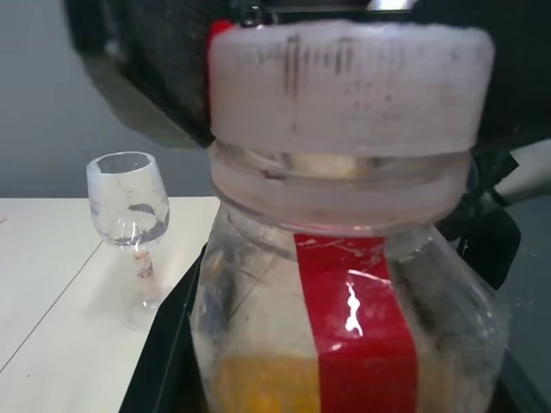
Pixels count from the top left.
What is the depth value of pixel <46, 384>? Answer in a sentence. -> From the lens, pixel <46, 384> is about 0.29 m away.
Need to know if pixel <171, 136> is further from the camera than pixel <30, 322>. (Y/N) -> N.
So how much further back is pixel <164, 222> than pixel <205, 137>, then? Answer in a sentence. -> From the camera, pixel <164, 222> is more distant than pixel <205, 137> by 0.27 m.
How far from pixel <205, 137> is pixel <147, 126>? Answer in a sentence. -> As the crow flies, pixel <147, 126> to pixel <205, 137> is 0.01 m.
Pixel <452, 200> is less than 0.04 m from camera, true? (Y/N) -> N.
